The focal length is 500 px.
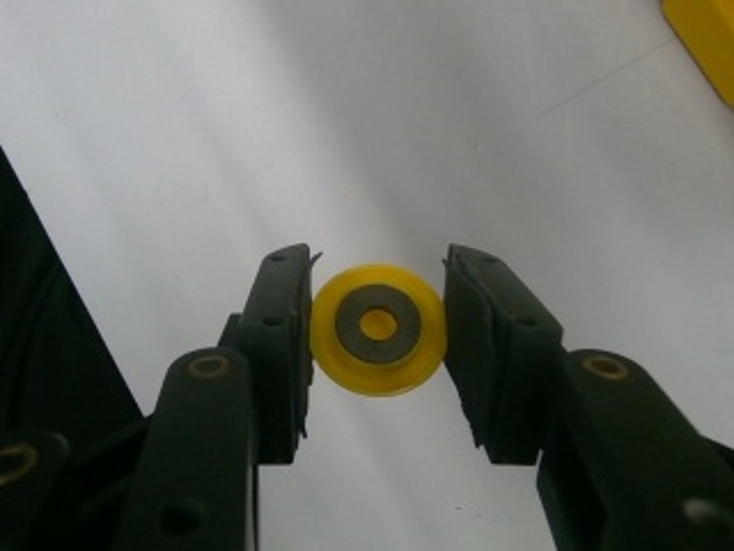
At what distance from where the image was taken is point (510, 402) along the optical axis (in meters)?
0.076

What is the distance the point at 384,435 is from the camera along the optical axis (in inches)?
8.30

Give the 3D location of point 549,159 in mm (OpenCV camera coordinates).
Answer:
(78, -50, 219)

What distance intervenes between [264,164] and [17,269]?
172mm

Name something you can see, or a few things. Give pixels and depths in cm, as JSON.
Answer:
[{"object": "white table", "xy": [196, 138], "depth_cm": 21.5}, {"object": "little yellow wheel", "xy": [379, 331], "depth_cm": 8.8}]

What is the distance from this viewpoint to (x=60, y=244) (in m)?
0.211

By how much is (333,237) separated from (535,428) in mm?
148

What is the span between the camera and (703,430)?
0.700ft

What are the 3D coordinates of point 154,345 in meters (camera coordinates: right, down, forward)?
(-0.092, 0.030, 0.210)

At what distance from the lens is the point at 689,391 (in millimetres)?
214

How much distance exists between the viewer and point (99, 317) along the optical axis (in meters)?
0.209

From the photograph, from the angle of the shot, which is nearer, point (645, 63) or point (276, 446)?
point (276, 446)

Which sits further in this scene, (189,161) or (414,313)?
(189,161)

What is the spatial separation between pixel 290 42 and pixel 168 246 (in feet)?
0.344

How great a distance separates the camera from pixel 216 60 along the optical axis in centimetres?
21.7

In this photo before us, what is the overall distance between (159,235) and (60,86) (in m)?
0.082

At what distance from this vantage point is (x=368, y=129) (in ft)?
0.714
